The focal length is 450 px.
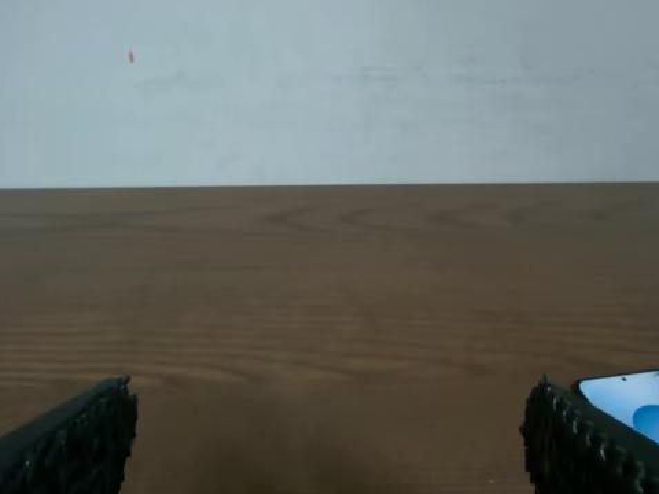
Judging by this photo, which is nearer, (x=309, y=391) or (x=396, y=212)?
(x=309, y=391)

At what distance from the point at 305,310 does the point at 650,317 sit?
0.30 meters

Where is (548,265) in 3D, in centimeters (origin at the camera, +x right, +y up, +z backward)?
(22.2, -1.9, -44.8)

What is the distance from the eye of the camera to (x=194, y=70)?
533mm

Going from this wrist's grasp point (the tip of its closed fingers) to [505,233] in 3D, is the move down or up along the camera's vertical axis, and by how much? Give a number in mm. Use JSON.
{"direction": "up", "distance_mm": 49}

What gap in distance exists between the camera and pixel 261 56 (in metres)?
0.53

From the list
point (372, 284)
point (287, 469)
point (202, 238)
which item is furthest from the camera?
point (202, 238)

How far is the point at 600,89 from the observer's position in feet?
1.89

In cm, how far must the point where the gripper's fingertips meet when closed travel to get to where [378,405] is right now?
21.8

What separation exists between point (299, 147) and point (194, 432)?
39.7 cm

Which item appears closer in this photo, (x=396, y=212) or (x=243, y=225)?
(x=243, y=225)

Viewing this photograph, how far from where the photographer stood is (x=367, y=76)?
54.9 centimetres

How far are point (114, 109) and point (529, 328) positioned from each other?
0.52 meters

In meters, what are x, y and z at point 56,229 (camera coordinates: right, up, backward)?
(-0.305, 0.019, -0.500)

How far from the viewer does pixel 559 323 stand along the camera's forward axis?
37.3 cm

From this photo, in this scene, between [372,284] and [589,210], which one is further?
[589,210]

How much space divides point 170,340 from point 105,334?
0.06m

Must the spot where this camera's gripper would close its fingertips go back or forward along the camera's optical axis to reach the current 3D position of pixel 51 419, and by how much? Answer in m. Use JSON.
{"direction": "back", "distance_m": 0.022}

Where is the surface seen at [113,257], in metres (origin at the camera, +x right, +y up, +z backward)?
(-0.218, -0.010, -0.451)

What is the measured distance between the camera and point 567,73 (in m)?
0.56

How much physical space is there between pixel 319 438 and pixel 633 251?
40.6 cm

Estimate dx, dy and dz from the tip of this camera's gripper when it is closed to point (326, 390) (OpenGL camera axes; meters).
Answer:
(-0.003, -0.066, -0.215)

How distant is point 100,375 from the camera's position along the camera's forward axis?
0.32m

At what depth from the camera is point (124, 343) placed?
34.7cm

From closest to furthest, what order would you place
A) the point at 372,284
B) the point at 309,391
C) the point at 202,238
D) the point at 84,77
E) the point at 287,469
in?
the point at 287,469, the point at 309,391, the point at 372,284, the point at 202,238, the point at 84,77

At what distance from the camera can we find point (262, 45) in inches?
20.62
